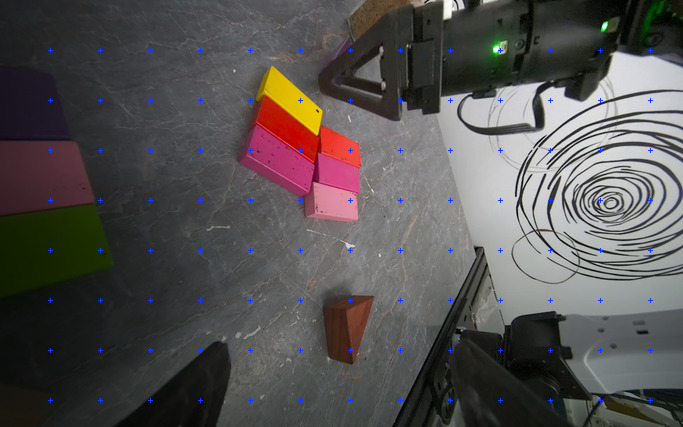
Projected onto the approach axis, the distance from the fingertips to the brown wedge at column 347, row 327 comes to 7.6 centimetres.
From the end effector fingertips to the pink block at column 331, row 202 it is 14.9 centimetres.
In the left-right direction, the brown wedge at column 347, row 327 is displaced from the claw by 0.7 centimetres to the right.
